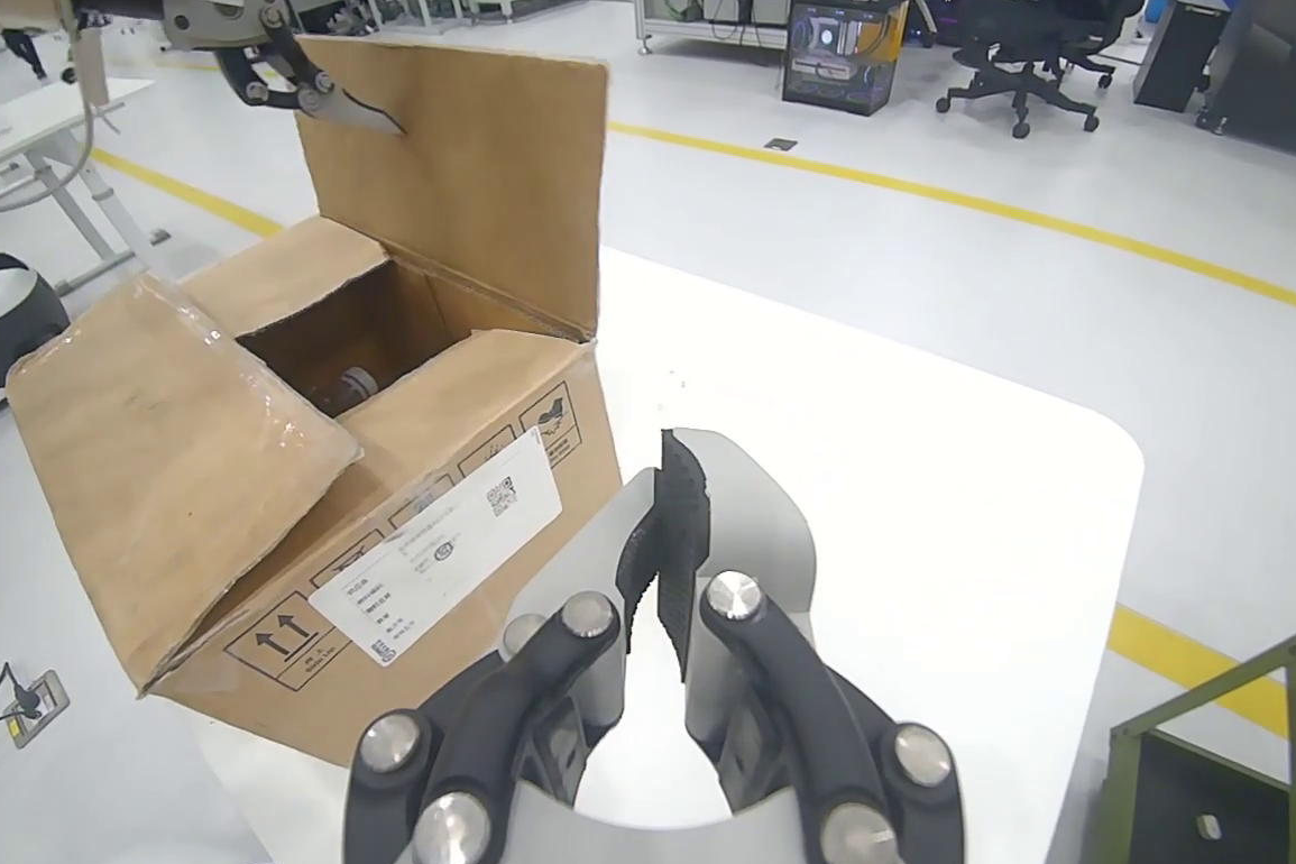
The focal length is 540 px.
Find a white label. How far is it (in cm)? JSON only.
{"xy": [431, 564], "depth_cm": 26.6}
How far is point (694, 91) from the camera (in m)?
2.725
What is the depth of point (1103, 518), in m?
0.371
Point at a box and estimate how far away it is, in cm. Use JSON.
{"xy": [201, 481], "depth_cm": 23.8}
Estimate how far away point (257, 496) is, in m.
0.228
